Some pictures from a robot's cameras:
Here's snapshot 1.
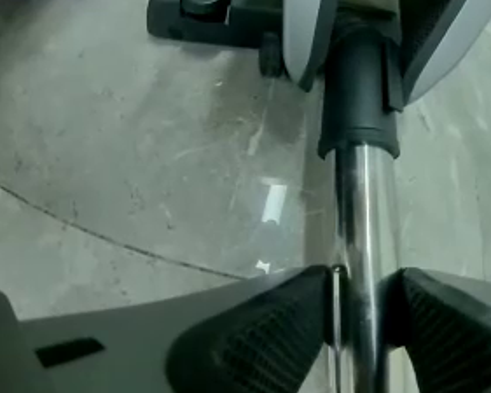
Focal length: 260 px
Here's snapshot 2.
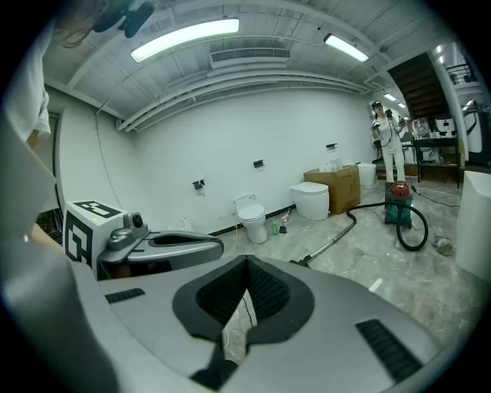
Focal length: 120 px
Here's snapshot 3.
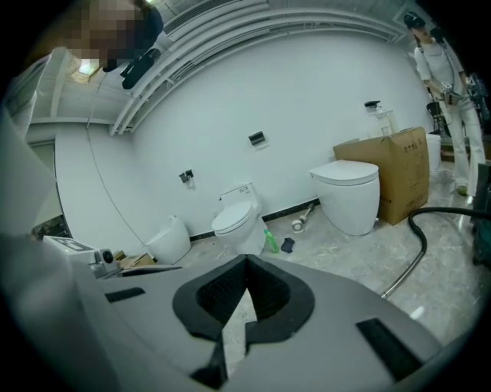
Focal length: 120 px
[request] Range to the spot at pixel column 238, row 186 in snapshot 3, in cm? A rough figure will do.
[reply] 126
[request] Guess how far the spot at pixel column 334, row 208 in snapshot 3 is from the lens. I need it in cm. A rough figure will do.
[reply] 81
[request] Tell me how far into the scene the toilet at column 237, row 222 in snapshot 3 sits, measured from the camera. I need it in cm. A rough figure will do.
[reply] 80
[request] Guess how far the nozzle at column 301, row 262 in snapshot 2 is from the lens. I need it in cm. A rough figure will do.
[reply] 95
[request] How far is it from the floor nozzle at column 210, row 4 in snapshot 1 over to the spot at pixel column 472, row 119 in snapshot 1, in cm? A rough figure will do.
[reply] 24
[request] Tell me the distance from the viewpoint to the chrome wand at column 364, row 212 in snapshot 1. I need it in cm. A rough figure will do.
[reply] 10
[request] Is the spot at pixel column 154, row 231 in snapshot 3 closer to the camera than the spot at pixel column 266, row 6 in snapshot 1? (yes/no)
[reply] No
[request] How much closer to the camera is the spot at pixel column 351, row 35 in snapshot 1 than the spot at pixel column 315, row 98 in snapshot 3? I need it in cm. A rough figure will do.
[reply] 95
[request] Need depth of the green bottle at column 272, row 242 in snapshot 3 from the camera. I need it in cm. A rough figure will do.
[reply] 92
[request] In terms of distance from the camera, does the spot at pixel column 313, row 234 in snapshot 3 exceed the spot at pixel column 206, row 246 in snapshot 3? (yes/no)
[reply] No
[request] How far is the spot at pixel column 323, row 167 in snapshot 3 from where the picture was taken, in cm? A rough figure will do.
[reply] 106
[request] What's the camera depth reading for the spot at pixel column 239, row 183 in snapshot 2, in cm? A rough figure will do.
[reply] 211
